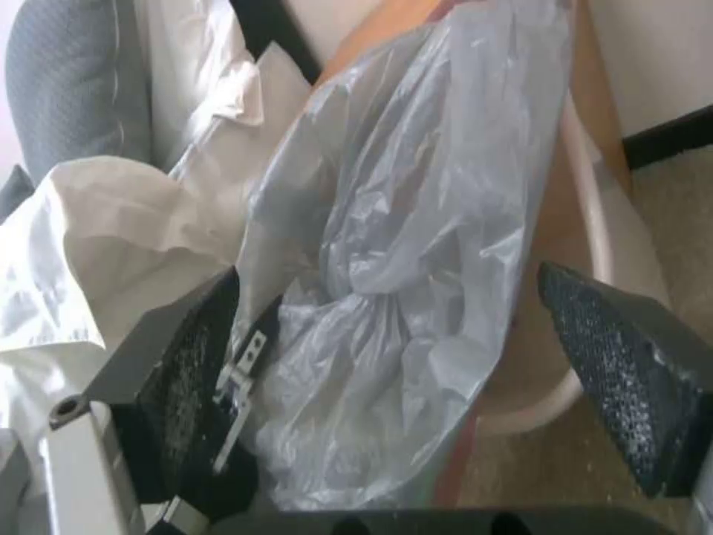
Of the point at (72, 99) and the point at (641, 60), nearest the camera position is the point at (72, 99).
The point at (200, 154) is at a depth of 423 mm.
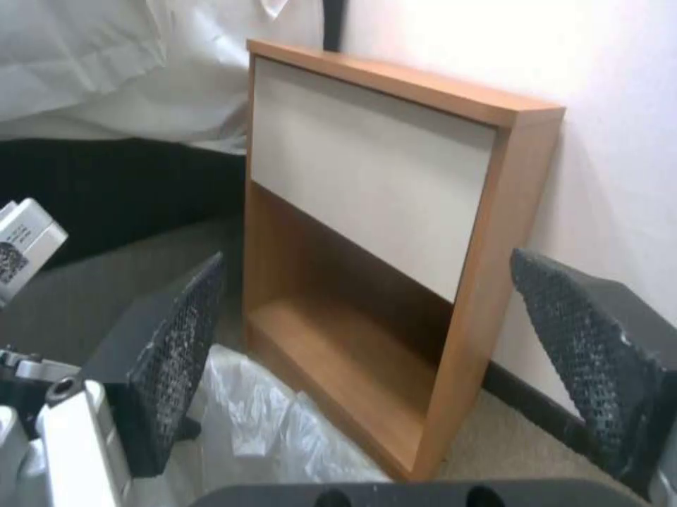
Of the point at (285, 273) and the point at (26, 96), nearest the camera position is the point at (26, 96).
The point at (294, 37) is at a depth of 674 mm.
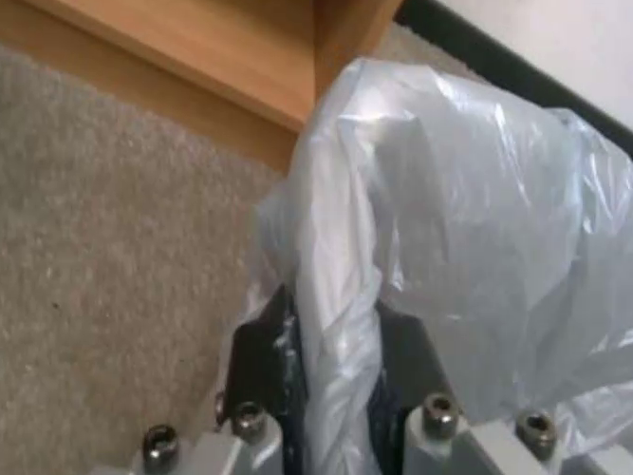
Of the point at (114, 256) and the nightstand at (231, 46), nearest the camera position is the point at (114, 256).
The point at (461, 40) is at a depth of 777 mm.
